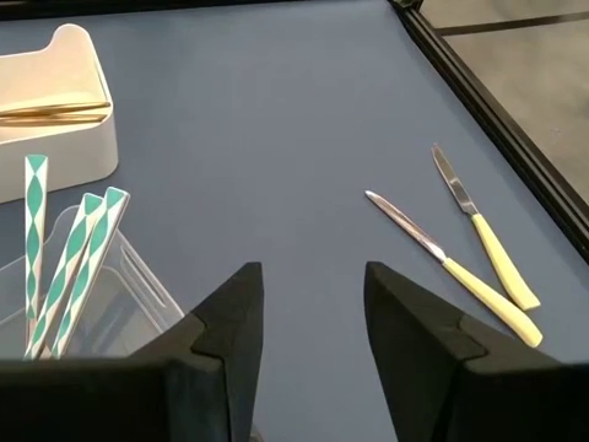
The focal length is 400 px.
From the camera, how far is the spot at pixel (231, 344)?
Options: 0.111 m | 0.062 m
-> 0.062 m
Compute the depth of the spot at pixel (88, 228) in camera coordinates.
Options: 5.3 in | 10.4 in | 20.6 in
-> 10.4 in
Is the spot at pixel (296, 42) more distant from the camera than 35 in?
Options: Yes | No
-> No
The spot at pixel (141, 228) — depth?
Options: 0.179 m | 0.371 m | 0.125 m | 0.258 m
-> 0.371 m
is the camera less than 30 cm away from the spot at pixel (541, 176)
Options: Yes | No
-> No
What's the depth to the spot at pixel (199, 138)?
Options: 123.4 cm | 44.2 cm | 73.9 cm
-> 44.2 cm
